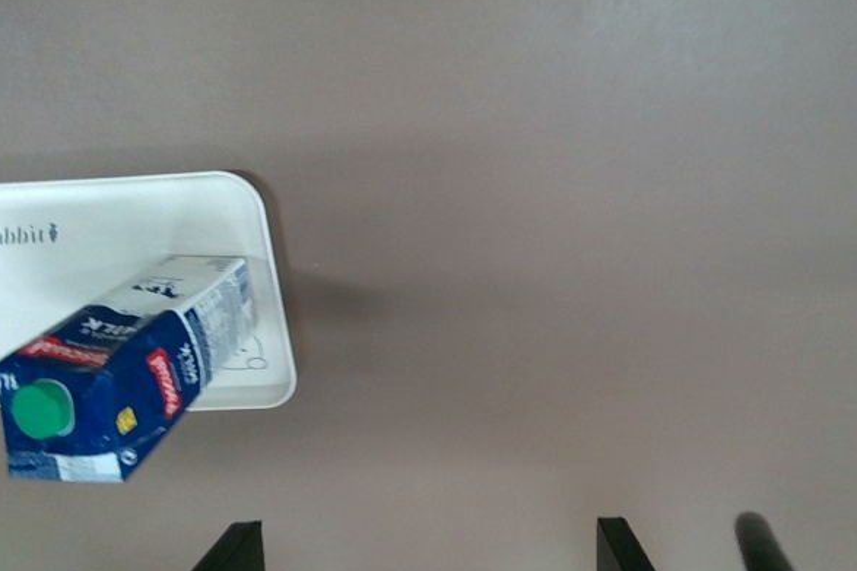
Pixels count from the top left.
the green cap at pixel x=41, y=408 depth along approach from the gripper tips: 14.6 cm
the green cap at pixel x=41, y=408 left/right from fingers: 22.2 cm to the left
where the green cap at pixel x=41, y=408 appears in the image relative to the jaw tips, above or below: above
